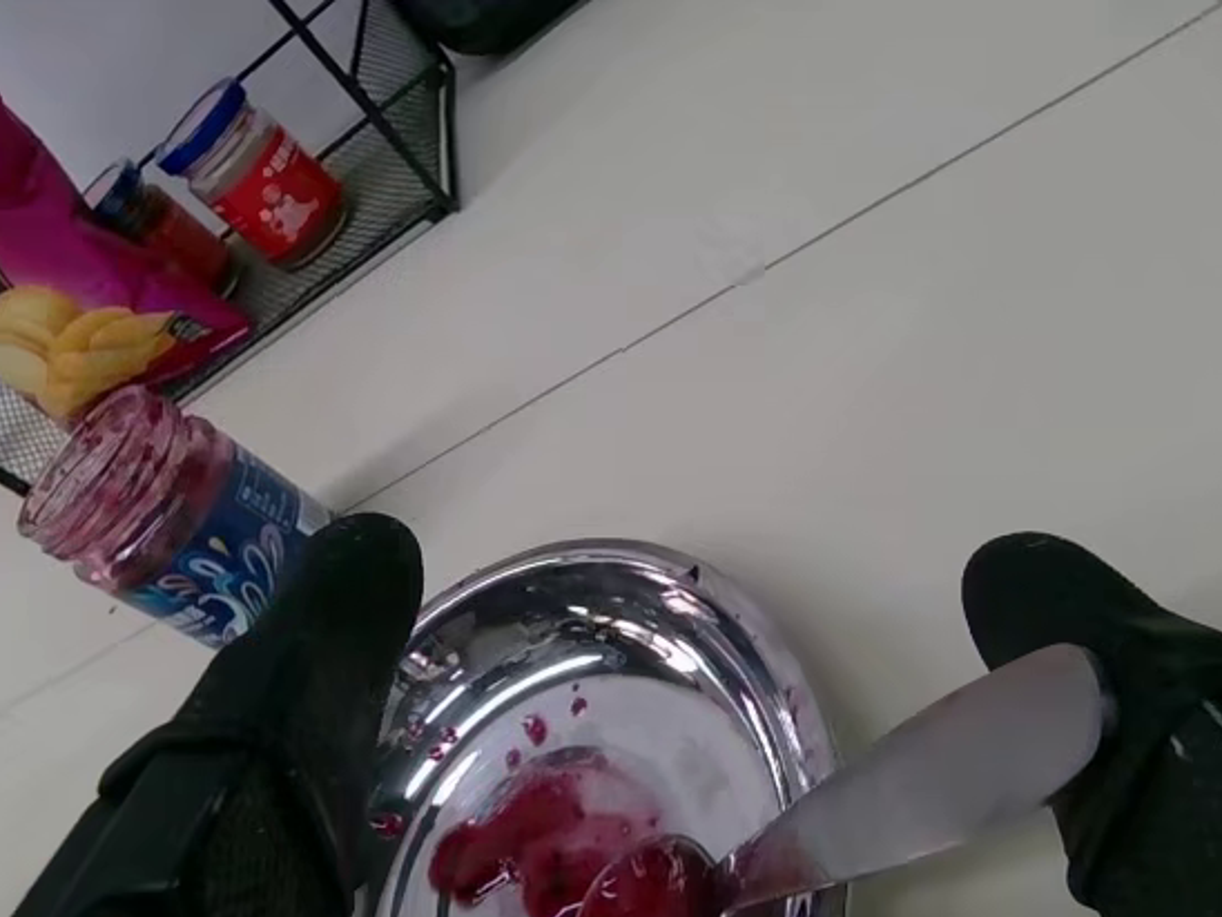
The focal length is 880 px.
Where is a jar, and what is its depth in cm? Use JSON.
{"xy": [168, 518], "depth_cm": 23.5}
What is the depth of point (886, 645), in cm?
17.0
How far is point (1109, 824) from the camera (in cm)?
7.3
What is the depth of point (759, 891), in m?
0.129
